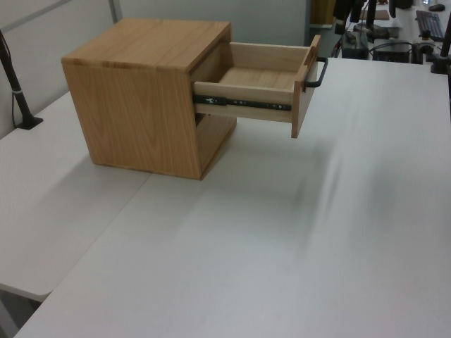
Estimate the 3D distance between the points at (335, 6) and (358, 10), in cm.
12.3
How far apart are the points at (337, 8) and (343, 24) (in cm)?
4.6
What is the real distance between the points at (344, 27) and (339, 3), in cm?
6.3
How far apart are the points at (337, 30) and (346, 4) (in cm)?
6.8
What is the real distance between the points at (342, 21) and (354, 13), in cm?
10.1
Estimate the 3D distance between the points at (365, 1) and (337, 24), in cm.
12.2
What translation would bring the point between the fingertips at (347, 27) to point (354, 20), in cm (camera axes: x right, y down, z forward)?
2.5, -2.6, 2.5
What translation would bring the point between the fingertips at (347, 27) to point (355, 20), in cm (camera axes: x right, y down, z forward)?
2.7, -2.6, 2.2
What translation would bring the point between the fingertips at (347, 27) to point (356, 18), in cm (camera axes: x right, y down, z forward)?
3.0, -2.9, 1.8
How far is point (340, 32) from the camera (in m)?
0.998
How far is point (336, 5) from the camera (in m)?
0.952
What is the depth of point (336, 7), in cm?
95.4
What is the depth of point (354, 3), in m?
0.966
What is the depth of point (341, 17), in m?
0.958
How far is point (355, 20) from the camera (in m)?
1.062
